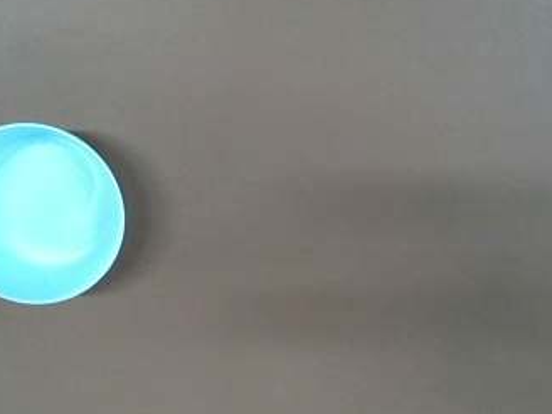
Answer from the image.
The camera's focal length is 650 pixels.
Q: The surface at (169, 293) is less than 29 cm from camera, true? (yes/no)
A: No.
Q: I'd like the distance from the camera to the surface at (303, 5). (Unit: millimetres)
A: 439 mm.
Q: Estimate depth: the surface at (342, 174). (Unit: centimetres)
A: 47 cm.
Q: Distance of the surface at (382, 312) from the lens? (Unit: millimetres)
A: 492 mm.
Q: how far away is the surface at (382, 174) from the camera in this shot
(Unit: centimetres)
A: 47 cm.
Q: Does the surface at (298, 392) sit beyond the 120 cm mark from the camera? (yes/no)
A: No.
